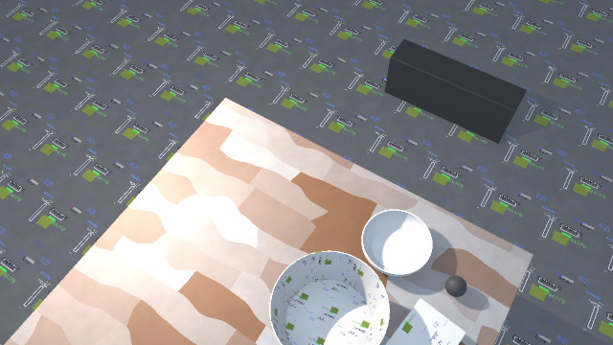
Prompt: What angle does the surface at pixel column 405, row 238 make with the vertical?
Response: 89°

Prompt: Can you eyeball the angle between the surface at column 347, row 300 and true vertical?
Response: 90°

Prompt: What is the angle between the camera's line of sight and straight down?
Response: 31°

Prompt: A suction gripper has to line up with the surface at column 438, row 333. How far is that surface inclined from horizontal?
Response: 0°

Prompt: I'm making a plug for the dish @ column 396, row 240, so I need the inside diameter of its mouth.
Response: 5 inches

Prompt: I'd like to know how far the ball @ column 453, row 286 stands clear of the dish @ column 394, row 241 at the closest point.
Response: 2 inches

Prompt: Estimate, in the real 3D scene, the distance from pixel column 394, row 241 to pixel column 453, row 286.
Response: 6 inches

